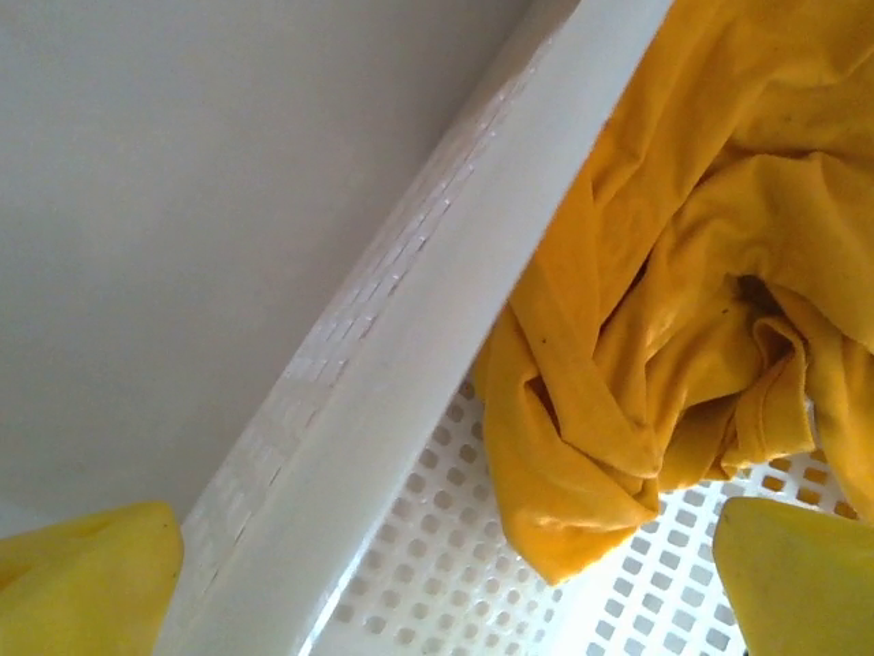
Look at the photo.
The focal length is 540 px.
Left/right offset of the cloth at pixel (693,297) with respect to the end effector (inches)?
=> That's 3.8 inches to the right.
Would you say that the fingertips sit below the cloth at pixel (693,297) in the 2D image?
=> Yes.
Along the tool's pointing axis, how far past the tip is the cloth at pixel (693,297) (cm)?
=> The cloth at pixel (693,297): 12.1 centimetres.
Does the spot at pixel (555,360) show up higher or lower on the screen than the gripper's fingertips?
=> In the photo, the spot at pixel (555,360) appears higher than the gripper's fingertips.
